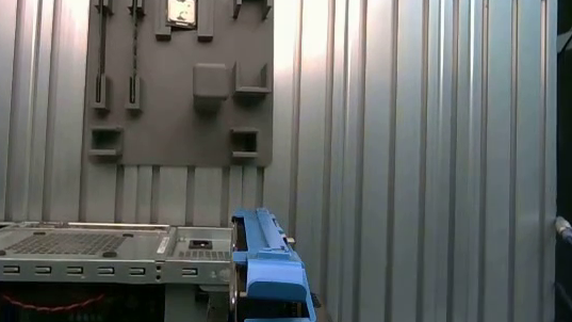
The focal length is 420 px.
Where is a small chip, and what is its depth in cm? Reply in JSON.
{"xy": [181, 5], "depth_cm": 47.2}
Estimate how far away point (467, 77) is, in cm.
52.3
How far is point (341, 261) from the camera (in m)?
0.497
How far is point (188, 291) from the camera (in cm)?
32.1
